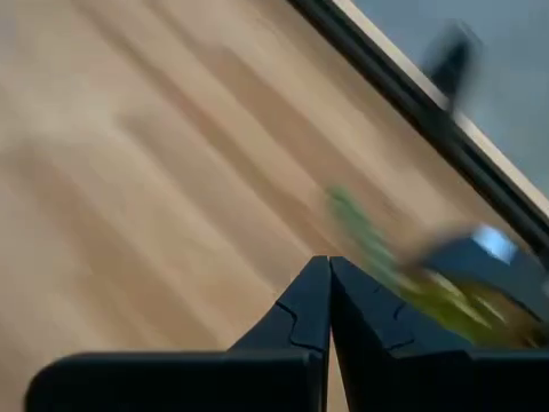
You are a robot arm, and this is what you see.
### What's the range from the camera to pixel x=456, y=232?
About 0.310 m from the camera.

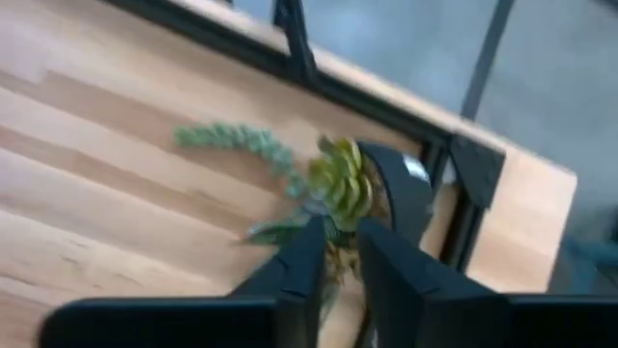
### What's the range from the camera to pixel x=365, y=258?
About 0.092 m from the camera.

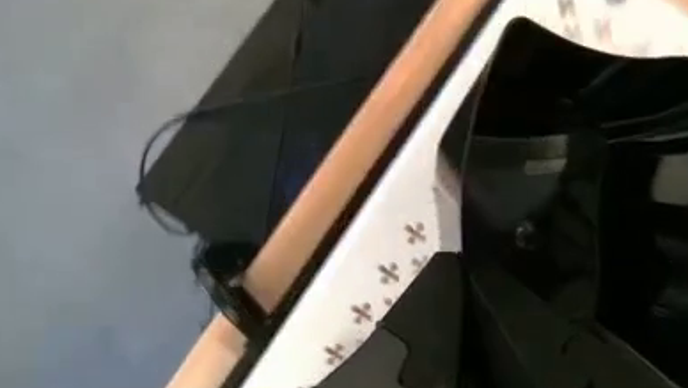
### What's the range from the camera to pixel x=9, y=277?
About 1.261 m from the camera.

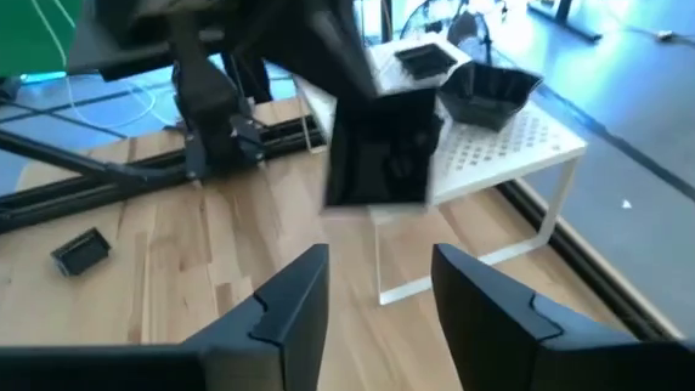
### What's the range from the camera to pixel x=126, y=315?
About 0.472 m from the camera.

